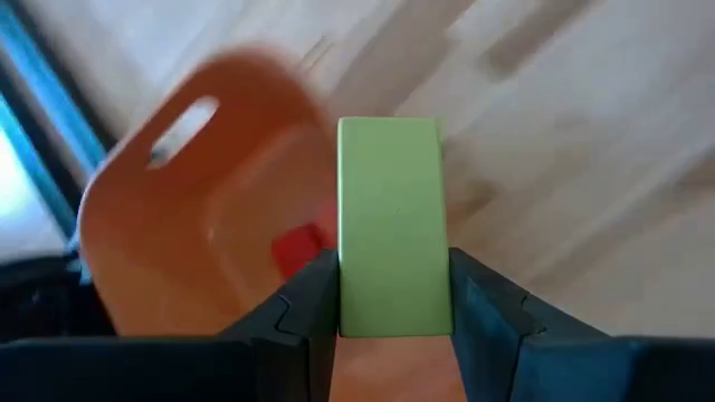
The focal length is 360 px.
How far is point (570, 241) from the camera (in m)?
0.187
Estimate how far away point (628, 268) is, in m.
0.179
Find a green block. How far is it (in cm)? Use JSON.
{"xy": [396, 297], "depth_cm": 9.3}
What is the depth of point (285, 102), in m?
0.197
